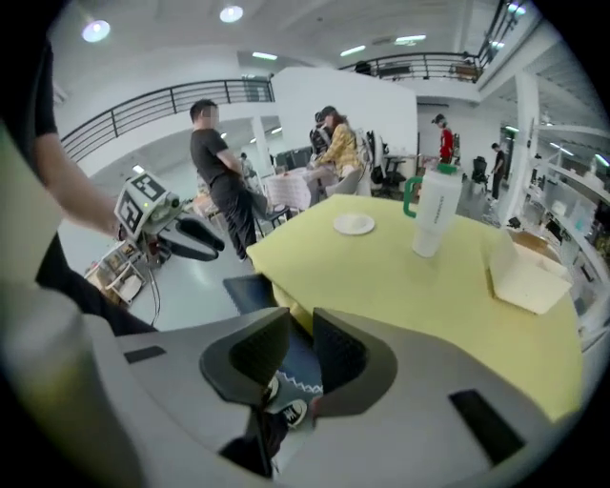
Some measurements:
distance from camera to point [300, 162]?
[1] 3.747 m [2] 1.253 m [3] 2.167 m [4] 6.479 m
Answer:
[1]
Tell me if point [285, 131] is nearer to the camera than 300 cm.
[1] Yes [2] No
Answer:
[2]
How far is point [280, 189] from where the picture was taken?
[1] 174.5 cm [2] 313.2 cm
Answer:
[1]
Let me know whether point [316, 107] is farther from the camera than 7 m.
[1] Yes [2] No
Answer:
[2]
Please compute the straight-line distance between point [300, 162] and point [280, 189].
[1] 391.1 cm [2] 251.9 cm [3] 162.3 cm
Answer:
[2]
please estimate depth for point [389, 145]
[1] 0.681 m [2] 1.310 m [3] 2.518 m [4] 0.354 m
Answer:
[3]
